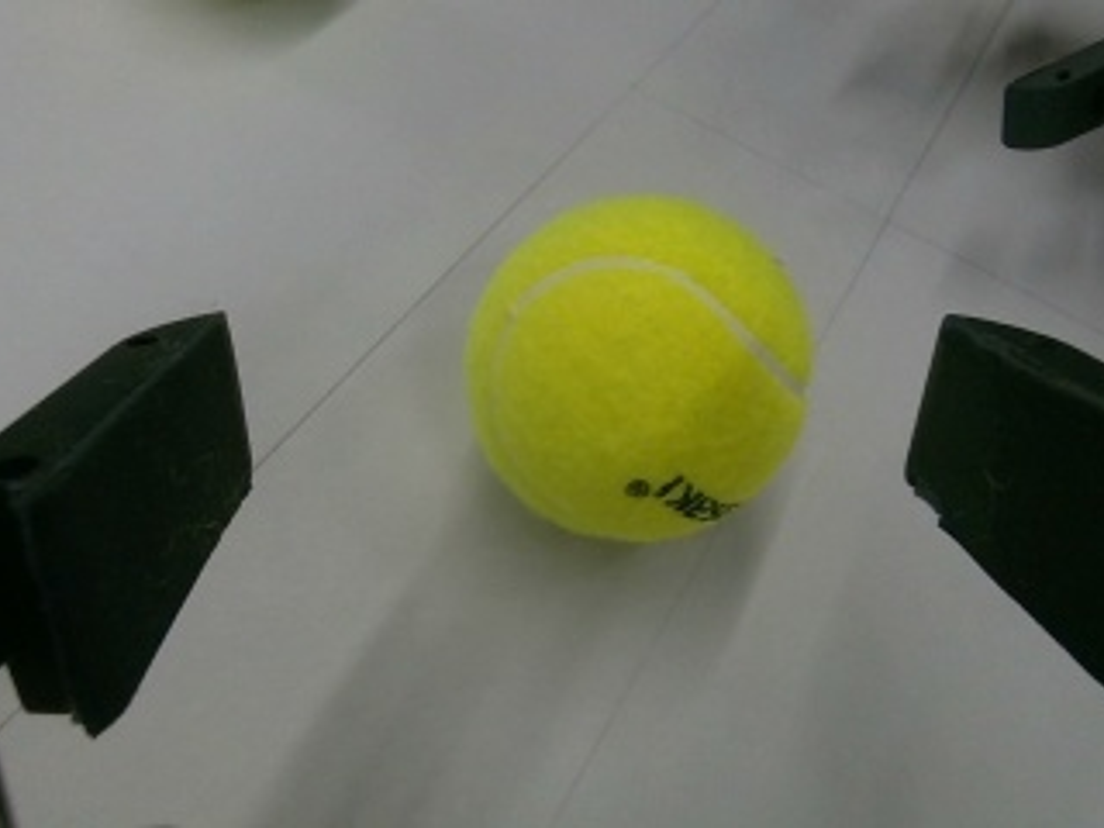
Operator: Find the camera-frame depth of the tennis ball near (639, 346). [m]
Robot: Roughly 0.119 m from the viewpoint.
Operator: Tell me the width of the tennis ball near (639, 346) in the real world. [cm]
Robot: Probably around 6.1 cm.
